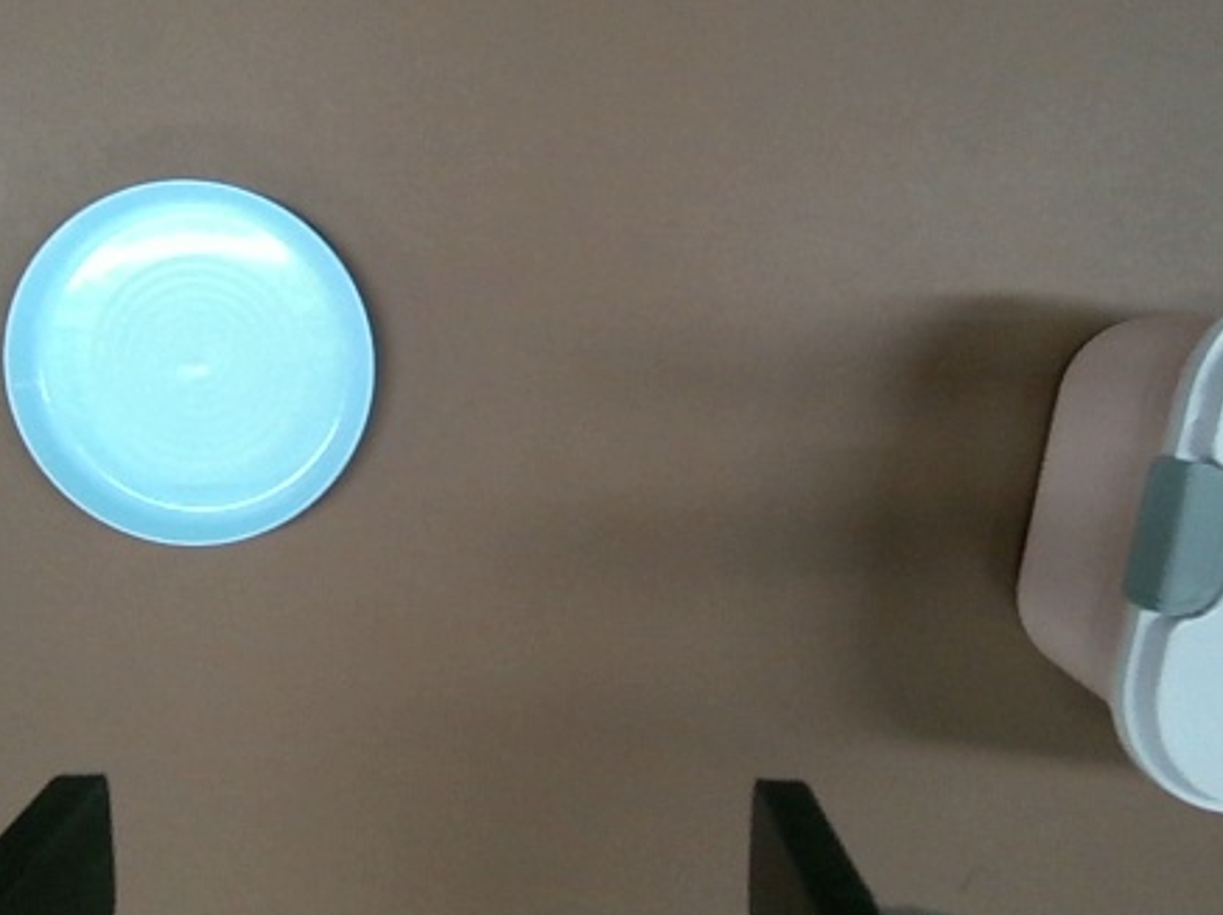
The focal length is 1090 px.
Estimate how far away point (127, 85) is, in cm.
54.7
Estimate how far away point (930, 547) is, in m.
0.604
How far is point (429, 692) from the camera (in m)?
0.598
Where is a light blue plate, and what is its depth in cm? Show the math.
Position in the image: (188, 334)
Edges: (6, 362), (373, 362)
Apparent size = 373 - 6 = 367 px
Actual size: about 18.5 cm
Depth = focal length * actual size / apparent size = 1090 * 18.5 / 367 = 54.9 cm
